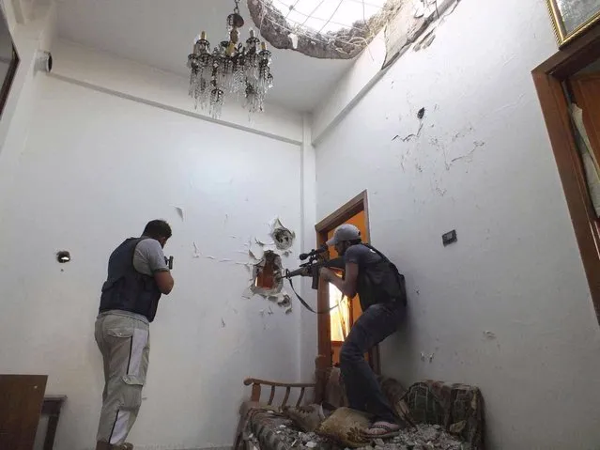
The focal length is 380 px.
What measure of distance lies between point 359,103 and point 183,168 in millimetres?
1757

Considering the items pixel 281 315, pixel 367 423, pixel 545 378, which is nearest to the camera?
pixel 545 378

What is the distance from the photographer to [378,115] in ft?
10.4

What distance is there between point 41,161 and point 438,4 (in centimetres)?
325

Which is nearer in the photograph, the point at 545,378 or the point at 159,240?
the point at 545,378

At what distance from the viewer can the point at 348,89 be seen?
145 inches

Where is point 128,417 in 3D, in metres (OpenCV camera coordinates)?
(-0.86, 0.96, 1.91)

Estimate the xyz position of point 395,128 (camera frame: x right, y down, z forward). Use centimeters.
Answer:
(73, -74, 292)

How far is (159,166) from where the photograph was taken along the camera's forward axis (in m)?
3.53

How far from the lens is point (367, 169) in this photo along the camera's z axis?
126 inches

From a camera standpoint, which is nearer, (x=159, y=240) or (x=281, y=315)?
(x=159, y=240)

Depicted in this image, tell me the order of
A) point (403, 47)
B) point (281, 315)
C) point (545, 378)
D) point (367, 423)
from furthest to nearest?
point (281, 315)
point (403, 47)
point (367, 423)
point (545, 378)

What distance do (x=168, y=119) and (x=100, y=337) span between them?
7.75ft

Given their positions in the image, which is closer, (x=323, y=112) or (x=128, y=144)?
(x=128, y=144)

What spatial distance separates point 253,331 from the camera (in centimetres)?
341

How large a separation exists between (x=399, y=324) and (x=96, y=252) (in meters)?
2.38

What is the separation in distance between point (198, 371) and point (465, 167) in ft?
8.22

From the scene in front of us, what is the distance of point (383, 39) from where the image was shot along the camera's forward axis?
328 cm

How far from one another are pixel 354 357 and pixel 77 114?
10.2 feet

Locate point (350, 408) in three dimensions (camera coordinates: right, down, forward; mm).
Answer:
(280, 1011, 2109)

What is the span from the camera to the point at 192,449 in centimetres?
288

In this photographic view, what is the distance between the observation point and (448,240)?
2.22 meters

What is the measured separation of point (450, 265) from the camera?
219cm
